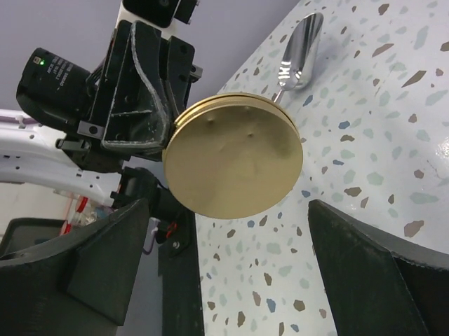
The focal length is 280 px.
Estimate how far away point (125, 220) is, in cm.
11.7
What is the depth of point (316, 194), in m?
0.36
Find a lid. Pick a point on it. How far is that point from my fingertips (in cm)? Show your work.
Where the fingertips would meet: pixel (227, 205), depth ≈ 14.9 cm
Lid: pixel (235, 164), depth ≈ 15.9 cm
Ahead = object depth − fingertip depth = 15.9 − 14.9 = 1.0 cm
Right of the fingertips ≈ 0.4 cm
Down from the fingertips ≈ -2.2 cm
Distance = √(ahead² + right² + down²) = √(1.0² + 0.4² + (-2.2)²) = 2.4 cm
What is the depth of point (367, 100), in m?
0.35
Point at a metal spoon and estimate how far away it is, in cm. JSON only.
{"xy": [302, 45], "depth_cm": 41.3}
